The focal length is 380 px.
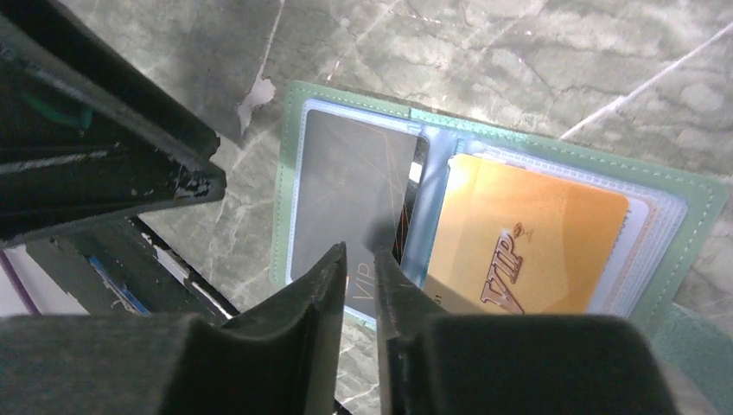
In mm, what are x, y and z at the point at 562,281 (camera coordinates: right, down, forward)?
(69, 28, 136)

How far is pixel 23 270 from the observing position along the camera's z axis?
358mm

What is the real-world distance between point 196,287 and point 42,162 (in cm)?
14.7

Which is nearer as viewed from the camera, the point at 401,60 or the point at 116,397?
the point at 116,397

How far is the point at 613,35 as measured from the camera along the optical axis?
0.114 metres

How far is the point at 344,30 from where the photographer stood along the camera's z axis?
6.03 inches

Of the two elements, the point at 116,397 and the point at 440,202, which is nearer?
the point at 116,397

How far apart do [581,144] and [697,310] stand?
0.066 metres

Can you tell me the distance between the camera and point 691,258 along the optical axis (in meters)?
0.118

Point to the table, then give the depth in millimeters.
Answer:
[519,52], 126 millimeters

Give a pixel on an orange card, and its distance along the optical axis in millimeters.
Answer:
[527,233], 135 millimeters

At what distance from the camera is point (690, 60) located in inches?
4.22

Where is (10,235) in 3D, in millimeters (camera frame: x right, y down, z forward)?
(-109, 9, 112)

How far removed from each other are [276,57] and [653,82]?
0.145 metres

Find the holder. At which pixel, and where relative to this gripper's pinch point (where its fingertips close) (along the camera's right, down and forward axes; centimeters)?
[345,93], offset (-0.6, -6.6, 1.1)

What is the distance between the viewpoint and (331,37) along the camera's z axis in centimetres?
15.7

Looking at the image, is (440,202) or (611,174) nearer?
(611,174)

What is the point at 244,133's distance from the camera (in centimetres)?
19.2

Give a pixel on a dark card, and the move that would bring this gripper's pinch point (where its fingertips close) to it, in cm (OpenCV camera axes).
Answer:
[345,182], offset (-0.7, -2.9, 2.0)

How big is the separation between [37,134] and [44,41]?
51mm

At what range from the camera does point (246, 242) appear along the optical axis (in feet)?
0.693
